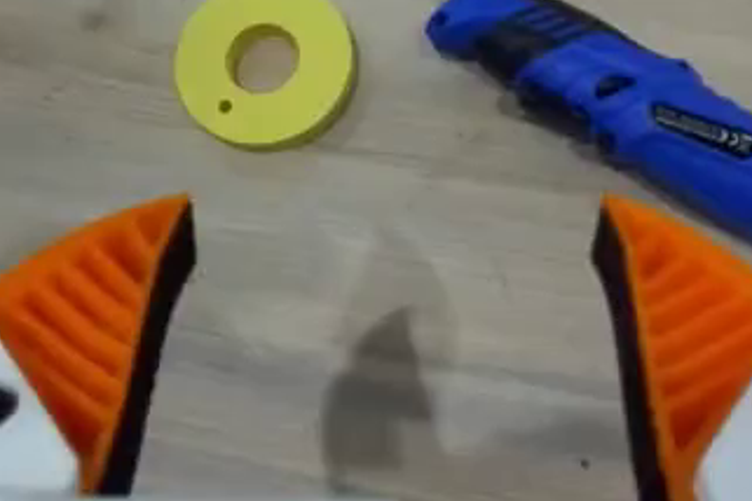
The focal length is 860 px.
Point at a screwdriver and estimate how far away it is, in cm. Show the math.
Pixel: (650, 118)
Endpoints: (644, 178), (703, 82)
Size in the image = √((703 − 644)² + (178 − 82)²) = 113 px
Actual size ≈ 4.9 cm
Depth = focal length × actual size / size in the image = 860 × 4.9 / 113 = 37.3 cm
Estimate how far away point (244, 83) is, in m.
0.438
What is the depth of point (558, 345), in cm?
39.1
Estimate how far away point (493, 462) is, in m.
0.380
